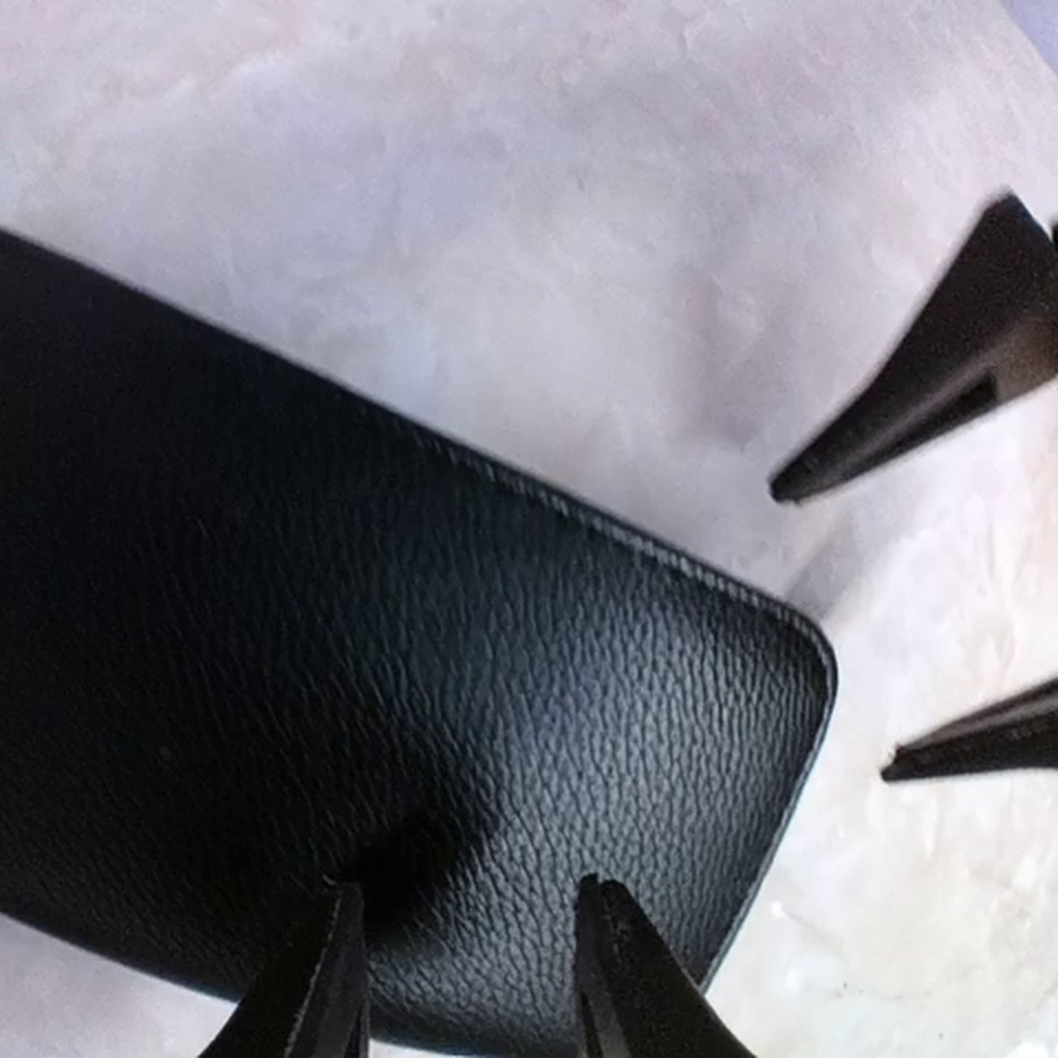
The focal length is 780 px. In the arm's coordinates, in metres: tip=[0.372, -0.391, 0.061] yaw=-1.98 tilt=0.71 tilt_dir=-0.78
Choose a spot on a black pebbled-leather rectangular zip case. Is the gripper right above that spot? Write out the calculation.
Black pebbled-leather rectangular zip case: pixel (153, 638)
Spot straight below the gripper: (420, 871)
Gap right in the picture ≈ -0.043 m
Gap up in the picture ≈ 0.038 m
Picture right, in the arm's axes = (cos(yaw), sin(yaw)) = (cos(-1.98), sin(-1.98)) = (-0.398, -0.917)
Picture up, in the arm's axes = (-sin(yaw), cos(yaw)) = (0.917, -0.398)
Move = gap right × picture right + gap up × picture up = -0.043 × (-0.398, -0.917) + 0.038 × (0.917, -0.398) = (0.052, 0.024) m
Target = tip + move = (0.372, -0.391) + (0.052, 0.024) = (0.424, -0.367) m
Distance to move = √(0.052² + 0.024²) = 0.057 m
Lined up (within 0.02 m)? 0.057 ≥ 0.02, so no
